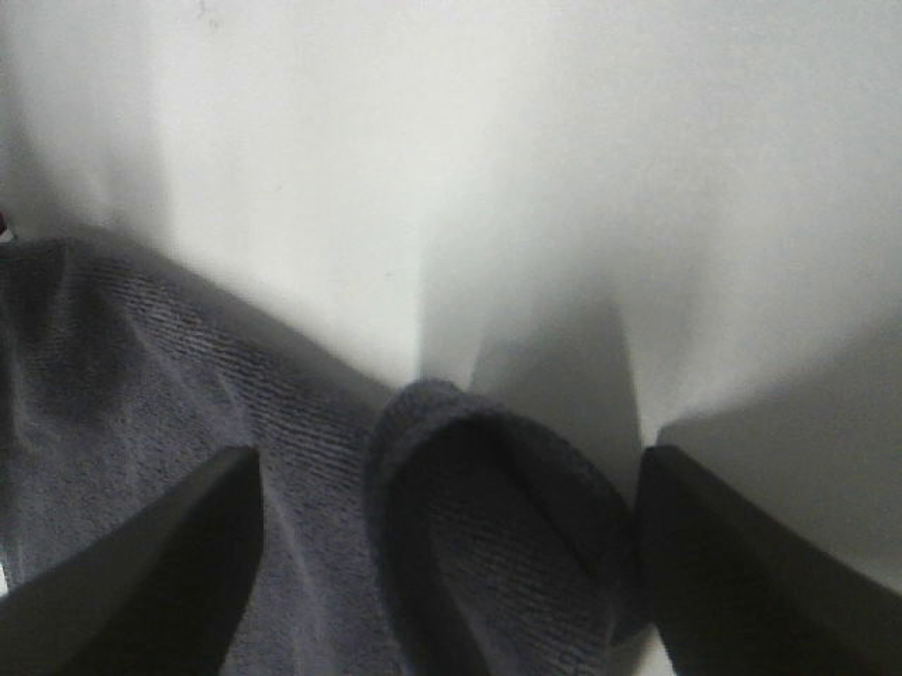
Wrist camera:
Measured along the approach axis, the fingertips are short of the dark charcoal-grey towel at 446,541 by 5 mm.
